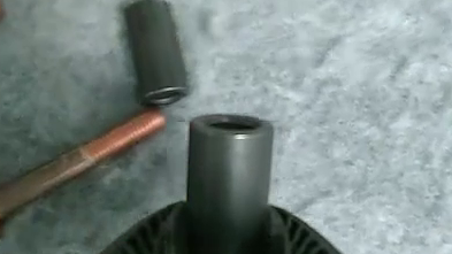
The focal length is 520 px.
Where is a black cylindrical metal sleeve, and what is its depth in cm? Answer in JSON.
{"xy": [156, 55], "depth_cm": 17.6}
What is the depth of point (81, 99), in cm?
18.6
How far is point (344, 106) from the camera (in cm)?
18.7
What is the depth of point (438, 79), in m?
0.190
